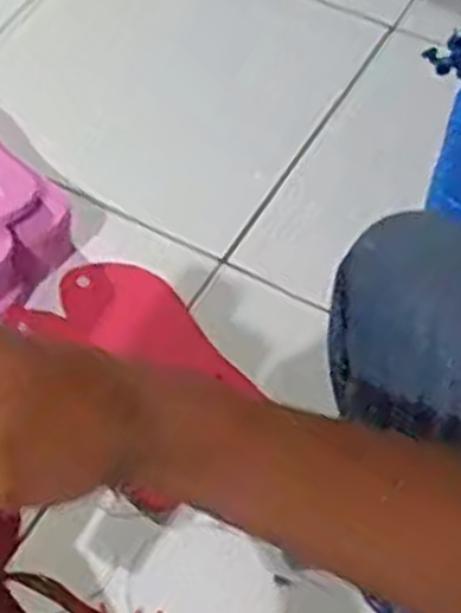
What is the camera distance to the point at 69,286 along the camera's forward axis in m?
0.907

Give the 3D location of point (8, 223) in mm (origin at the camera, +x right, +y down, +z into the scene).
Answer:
(-200, -73, 856)

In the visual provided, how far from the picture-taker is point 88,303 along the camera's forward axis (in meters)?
0.900

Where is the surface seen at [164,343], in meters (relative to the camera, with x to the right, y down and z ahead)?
(-0.063, 0.037, 0.886)

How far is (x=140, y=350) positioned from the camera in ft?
2.900

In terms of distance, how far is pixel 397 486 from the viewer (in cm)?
34.5

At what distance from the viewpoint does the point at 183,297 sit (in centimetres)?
91.2

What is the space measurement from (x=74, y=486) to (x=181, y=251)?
66.5cm

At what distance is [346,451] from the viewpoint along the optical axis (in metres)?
0.346

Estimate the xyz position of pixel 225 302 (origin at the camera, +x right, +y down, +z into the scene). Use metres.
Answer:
(-0.005, -0.002, 0.913)

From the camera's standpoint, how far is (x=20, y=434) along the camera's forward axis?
26.6 cm

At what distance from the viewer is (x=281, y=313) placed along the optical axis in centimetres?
91.5

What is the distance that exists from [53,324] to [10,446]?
0.629 metres

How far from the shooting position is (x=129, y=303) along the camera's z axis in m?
0.903
